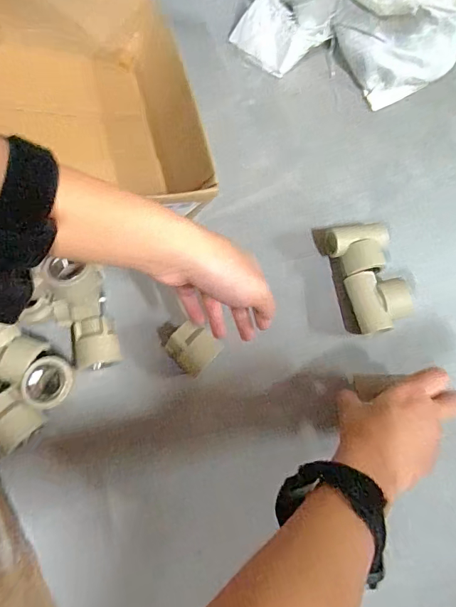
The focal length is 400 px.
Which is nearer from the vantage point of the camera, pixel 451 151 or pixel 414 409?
pixel 414 409

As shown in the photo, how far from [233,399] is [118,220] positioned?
0.940ft

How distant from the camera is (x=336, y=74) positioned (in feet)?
1.69

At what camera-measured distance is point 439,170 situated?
0.49 meters

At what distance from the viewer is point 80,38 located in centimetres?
43.5

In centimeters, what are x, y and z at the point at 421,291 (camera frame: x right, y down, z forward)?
(21.9, -1.9, 46.2)

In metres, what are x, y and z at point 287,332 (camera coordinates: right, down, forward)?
(0.064, 0.027, 0.447)

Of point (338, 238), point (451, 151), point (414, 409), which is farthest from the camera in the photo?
point (451, 151)

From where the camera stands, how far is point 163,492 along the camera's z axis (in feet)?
1.34

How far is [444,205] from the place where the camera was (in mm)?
483

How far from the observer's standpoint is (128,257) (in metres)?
0.21

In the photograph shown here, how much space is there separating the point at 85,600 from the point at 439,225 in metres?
0.52

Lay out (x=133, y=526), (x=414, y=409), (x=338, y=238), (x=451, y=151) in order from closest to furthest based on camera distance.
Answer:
(x=414, y=409) → (x=133, y=526) → (x=338, y=238) → (x=451, y=151)

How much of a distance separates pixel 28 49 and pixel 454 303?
578 millimetres

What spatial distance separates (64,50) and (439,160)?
494 millimetres

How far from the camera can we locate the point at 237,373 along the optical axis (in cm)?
44.0

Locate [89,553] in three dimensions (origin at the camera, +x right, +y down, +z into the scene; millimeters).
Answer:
(-126, 218, 391)

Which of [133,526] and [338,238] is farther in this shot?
[338,238]

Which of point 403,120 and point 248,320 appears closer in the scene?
point 248,320

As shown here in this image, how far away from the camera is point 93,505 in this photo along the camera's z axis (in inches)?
15.89

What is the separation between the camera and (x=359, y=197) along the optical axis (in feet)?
1.58

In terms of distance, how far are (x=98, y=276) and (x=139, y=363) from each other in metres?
0.10

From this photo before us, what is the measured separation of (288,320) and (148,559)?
0.26 m
